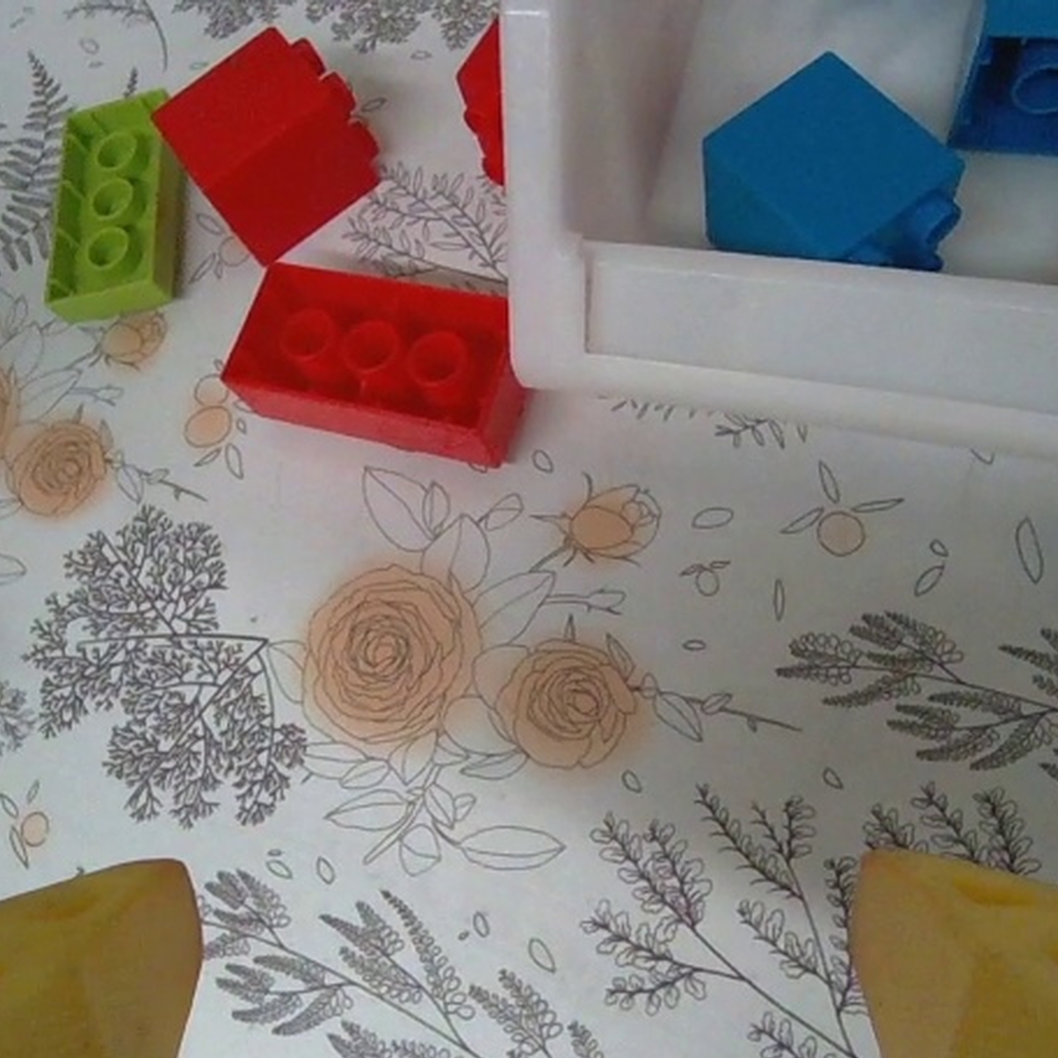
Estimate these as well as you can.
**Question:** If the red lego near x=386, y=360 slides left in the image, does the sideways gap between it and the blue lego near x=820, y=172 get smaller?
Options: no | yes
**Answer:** no

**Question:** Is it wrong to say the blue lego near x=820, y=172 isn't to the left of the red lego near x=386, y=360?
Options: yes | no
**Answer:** no

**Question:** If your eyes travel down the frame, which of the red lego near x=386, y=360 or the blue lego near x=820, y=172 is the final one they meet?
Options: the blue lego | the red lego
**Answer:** the red lego

